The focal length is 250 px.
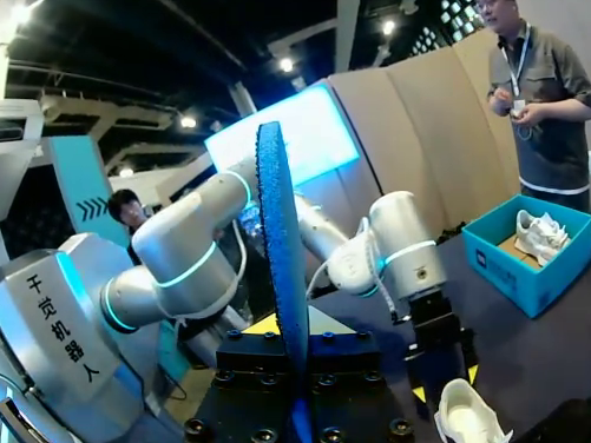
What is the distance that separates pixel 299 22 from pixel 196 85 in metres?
2.366

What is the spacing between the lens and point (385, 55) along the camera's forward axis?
4.719 m

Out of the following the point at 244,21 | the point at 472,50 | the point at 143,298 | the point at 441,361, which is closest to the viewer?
the point at 441,361

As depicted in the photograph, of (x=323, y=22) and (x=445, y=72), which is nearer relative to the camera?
(x=445, y=72)

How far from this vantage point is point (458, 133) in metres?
1.917

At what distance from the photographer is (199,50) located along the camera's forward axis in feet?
10.796

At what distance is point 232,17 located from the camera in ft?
9.474

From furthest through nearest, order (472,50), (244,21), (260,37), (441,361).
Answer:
(260,37) > (244,21) > (472,50) > (441,361)

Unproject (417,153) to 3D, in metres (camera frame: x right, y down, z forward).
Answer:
(1.123, -0.625, 2.043)

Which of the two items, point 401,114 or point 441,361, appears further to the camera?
point 401,114

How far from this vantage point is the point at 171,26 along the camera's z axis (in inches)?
97.75

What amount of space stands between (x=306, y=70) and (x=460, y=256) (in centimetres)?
552.0

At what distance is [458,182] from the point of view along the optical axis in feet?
6.709

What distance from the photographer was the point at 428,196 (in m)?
2.097

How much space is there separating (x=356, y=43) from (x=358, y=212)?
4565mm

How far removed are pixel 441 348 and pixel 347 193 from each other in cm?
171.2

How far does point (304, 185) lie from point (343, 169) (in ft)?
1.136

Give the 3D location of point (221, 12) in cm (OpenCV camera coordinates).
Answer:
(-117.0, -321.7, 268.4)

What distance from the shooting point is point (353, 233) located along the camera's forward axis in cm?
207.8

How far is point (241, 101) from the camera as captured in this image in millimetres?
4830

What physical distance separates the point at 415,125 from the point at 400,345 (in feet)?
6.924

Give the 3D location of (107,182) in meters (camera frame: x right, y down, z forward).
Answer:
(-2.025, -0.413, 2.095)

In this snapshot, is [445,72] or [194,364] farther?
[194,364]
